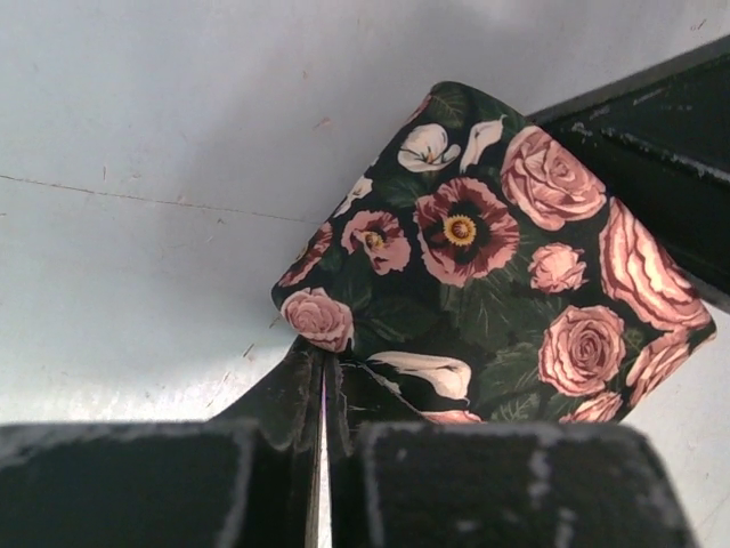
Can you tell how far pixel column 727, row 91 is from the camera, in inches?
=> Somewhere near 4.5 in.
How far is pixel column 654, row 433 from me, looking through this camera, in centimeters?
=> It's about 26.1 cm away.
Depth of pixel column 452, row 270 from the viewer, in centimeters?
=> Around 11.0 cm.
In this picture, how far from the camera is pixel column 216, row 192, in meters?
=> 0.128 m or so.
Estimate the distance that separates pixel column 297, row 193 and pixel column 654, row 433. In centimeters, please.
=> approx 23.3 cm
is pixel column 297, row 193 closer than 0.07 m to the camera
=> no
